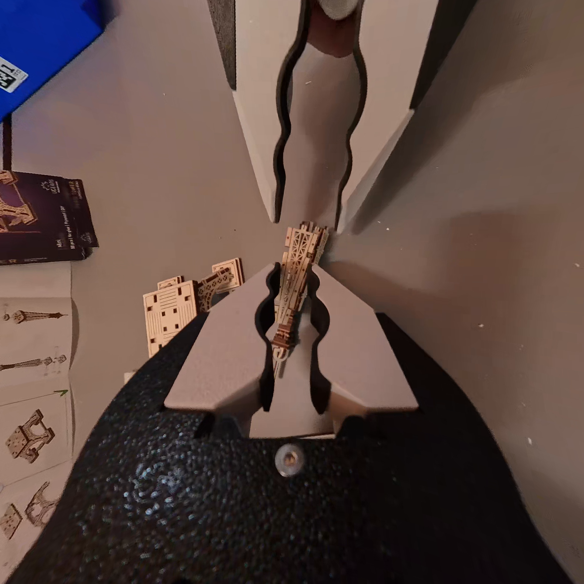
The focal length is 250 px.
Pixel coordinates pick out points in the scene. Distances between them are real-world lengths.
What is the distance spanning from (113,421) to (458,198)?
0.197 m

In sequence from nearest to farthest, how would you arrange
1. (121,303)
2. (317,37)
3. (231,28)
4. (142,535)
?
(142,535)
(231,28)
(317,37)
(121,303)

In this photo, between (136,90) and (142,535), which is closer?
(142,535)

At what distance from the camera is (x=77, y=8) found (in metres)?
0.257

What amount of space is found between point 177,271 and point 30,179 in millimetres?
188

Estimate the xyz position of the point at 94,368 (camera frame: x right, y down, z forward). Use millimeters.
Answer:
(-196, 76, 242)

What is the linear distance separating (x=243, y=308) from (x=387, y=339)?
55 mm

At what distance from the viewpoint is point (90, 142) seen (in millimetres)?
274

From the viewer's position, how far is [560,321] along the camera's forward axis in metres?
0.132

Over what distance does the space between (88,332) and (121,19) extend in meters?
0.349

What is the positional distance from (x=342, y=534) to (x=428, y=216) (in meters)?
0.167

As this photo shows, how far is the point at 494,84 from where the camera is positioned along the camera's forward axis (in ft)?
0.498

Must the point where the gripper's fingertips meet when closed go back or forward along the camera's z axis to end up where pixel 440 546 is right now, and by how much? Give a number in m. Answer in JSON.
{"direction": "back", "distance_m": 0.113}

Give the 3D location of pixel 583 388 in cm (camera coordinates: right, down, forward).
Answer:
(15.1, 5.0, 12.7)

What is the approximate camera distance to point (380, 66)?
0.094m

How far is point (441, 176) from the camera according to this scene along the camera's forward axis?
0.516 feet

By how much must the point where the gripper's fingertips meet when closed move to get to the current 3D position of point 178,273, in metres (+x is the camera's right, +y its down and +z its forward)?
(-0.102, -0.002, 0.067)

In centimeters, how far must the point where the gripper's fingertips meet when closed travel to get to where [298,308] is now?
2.9

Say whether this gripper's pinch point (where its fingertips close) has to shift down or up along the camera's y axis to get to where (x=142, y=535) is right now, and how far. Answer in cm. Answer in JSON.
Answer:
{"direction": "down", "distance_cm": 5.5}

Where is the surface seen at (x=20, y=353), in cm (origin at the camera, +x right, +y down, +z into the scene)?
(-24.7, 5.6, 22.3)

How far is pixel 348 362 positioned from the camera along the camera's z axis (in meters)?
0.076

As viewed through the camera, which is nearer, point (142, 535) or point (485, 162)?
point (142, 535)

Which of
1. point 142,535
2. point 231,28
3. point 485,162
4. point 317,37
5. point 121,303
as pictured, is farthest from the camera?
point 121,303

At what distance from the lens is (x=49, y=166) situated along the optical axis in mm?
296

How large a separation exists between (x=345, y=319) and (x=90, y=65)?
0.423 meters

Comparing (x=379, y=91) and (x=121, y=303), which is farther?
(x=121, y=303)

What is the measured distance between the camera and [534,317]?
5.35 inches
